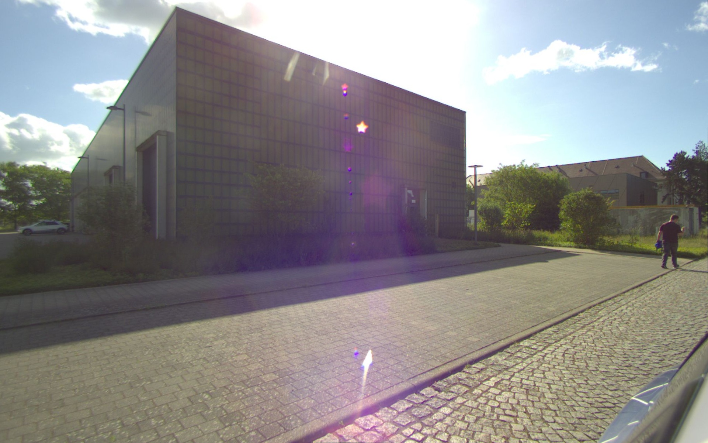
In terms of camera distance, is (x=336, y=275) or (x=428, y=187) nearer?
(x=336, y=275)

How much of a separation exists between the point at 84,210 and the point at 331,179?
13015mm

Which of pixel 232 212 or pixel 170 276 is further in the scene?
pixel 232 212

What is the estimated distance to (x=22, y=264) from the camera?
898 cm

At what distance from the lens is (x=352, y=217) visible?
22355 mm

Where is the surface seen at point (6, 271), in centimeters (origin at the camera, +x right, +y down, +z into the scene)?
(-876, 133, 936)

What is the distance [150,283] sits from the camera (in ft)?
27.2

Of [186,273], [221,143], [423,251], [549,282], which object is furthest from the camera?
[221,143]

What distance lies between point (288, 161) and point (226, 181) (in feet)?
11.8

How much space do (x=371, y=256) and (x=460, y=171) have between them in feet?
62.2

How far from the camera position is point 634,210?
29.4 metres

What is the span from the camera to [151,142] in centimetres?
1834

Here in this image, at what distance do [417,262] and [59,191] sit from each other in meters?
92.4

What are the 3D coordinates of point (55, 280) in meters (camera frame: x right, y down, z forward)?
(-6.40, 1.33, 7.97)

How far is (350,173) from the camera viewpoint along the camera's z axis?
22354 millimetres

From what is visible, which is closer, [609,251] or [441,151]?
[609,251]

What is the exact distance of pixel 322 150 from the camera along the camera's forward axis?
21009 mm

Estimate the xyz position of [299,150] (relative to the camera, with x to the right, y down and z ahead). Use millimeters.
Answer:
(-2722, -3513, 19955)

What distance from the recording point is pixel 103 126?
3283cm

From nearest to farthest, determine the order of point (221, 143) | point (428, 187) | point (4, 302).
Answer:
point (4, 302) → point (221, 143) → point (428, 187)

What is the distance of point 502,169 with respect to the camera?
3682 centimetres

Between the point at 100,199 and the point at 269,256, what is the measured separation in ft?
15.4

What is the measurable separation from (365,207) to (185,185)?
1080cm
